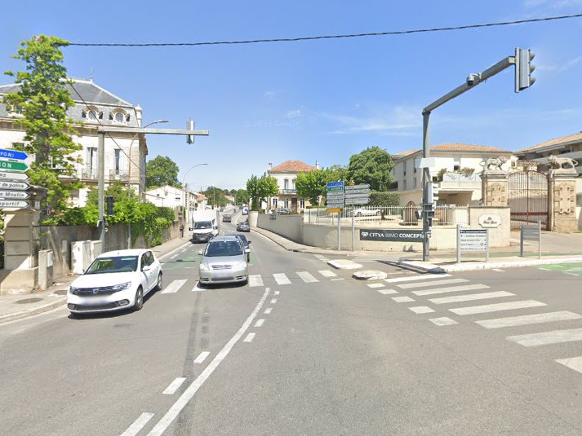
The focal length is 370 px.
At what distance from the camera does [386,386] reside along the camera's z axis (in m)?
4.69

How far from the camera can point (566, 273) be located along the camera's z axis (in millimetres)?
12875

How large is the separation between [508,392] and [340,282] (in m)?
8.62

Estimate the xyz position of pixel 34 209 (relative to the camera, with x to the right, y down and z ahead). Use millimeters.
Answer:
(-8525, -297, 12474)

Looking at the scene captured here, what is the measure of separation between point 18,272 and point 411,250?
1903cm

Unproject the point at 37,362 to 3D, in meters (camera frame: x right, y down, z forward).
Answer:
(-4.15, 2.37, 6.13)

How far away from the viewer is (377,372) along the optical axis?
5179 millimetres

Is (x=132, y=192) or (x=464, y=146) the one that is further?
(x=464, y=146)

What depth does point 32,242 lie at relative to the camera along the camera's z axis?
12.3 m

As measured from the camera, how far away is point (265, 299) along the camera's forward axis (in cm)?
1059

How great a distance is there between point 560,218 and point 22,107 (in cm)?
3209

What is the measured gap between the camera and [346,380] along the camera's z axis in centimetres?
490

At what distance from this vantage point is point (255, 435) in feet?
12.0

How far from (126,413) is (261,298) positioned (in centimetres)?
656

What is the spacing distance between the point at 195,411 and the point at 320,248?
23715mm

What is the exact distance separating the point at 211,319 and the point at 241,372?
349 centimetres

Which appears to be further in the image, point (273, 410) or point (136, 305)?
point (136, 305)

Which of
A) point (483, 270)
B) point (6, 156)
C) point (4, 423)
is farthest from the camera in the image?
point (483, 270)

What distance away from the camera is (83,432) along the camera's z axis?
3.86 meters

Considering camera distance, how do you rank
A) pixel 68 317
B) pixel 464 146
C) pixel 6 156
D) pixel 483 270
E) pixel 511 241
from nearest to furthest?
pixel 68 317, pixel 6 156, pixel 483 270, pixel 511 241, pixel 464 146

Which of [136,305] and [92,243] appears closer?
[136,305]

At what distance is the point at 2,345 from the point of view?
23.6ft

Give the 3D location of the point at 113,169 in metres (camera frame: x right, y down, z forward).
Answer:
(-18.12, -4.91, 38.13)
